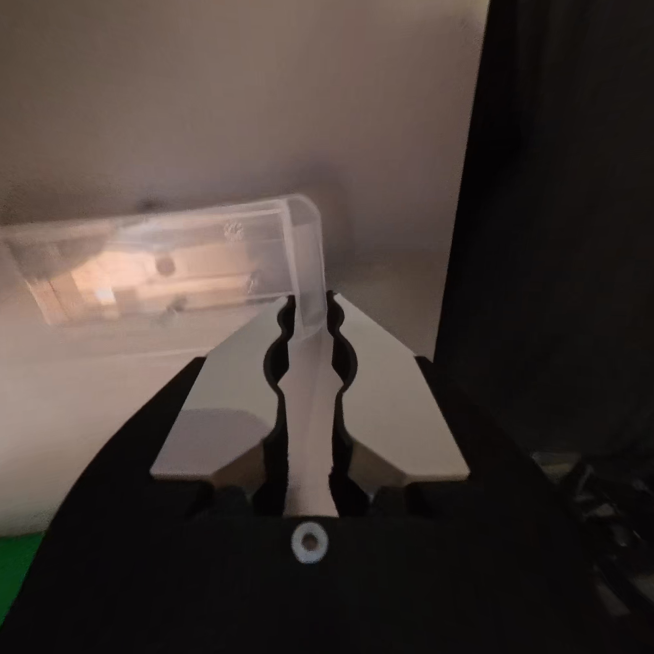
If I'm looking through this camera, how far away is the point at (423, 282)?
a: 7 inches
b: 12 inches
c: 3 inches
a

How far into the scene is the point at (379, 256), counting from the camera?
a: 11 inches
b: 4 inches
c: 6 inches
c

Now find how far the point at (517, 265) is from the point at (636, 113).
a: 3 inches
b: 6 inches
a

distance the point at (82, 397) and the point at (423, 282)
a: 5 inches
b: 8 inches
c: 3 inches
d: 2 inches
b

depth of the point at (82, 397)
a: 4 inches
b: 7 inches
b

